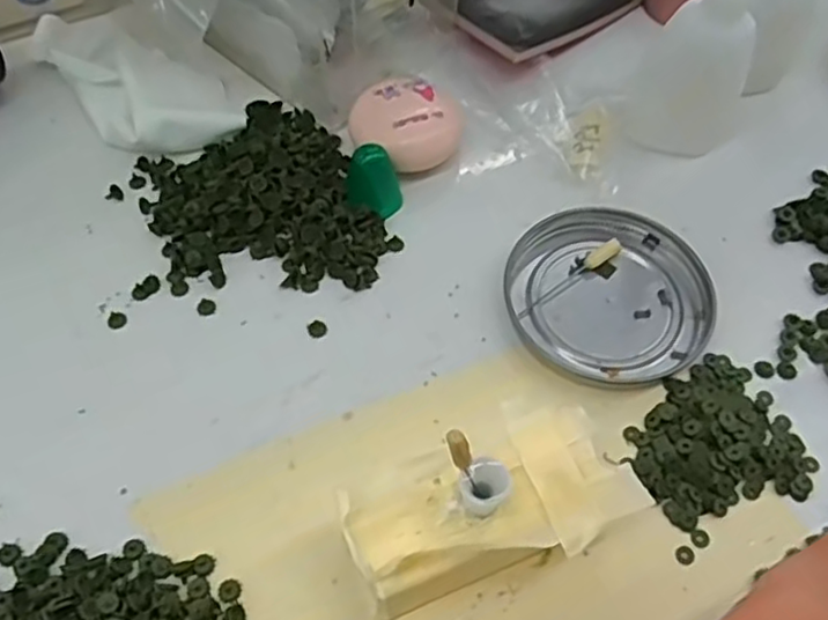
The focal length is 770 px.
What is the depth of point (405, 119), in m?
0.33
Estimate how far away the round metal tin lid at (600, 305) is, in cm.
30.4
